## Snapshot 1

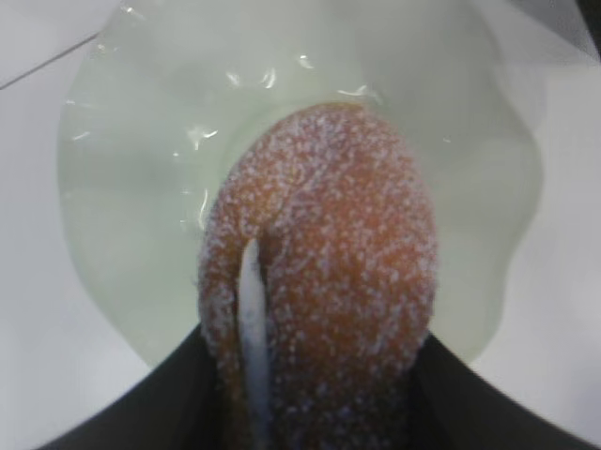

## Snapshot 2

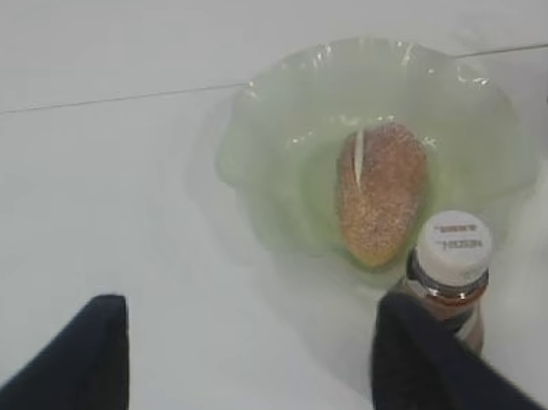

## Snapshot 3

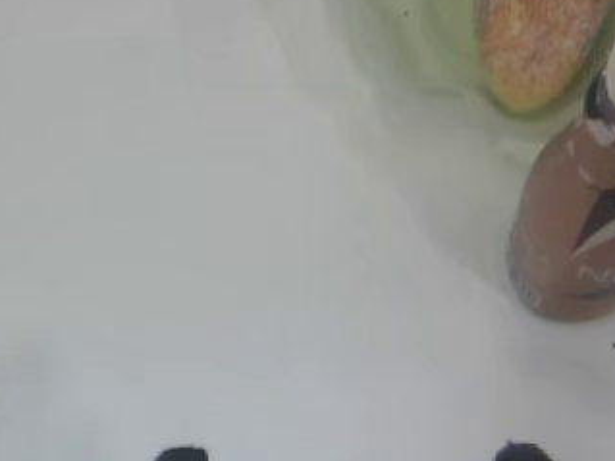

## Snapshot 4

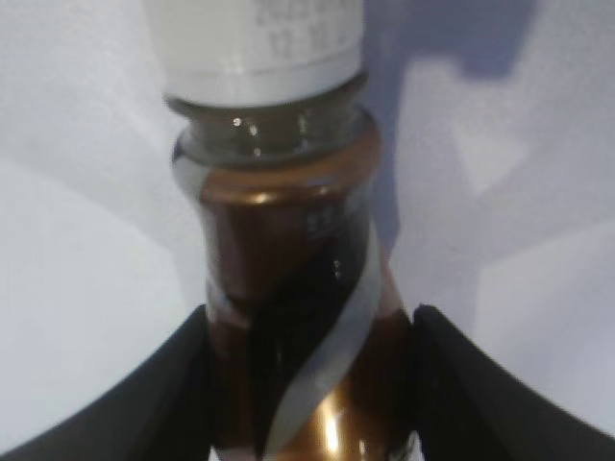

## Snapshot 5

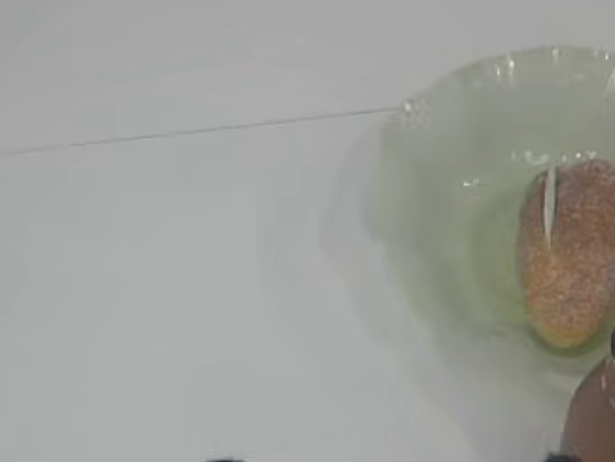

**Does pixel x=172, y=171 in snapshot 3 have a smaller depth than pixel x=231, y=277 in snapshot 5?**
yes

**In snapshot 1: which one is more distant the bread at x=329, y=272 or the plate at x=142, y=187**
the plate

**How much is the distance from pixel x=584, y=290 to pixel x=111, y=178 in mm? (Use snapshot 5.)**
312 millimeters

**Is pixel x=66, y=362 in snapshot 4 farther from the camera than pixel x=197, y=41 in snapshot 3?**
no

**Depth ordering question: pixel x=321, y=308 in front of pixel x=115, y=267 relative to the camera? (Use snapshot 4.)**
yes

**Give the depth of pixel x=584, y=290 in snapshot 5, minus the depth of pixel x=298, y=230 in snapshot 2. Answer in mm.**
-68 millimeters

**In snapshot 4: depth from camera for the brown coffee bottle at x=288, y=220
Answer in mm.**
75 millimeters

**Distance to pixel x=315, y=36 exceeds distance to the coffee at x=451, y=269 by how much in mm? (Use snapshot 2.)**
326 millimeters

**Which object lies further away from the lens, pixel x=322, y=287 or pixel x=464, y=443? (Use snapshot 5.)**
pixel x=322, y=287

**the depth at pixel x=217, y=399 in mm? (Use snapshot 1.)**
86 millimeters

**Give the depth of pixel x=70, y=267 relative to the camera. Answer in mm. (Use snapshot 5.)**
567 millimeters

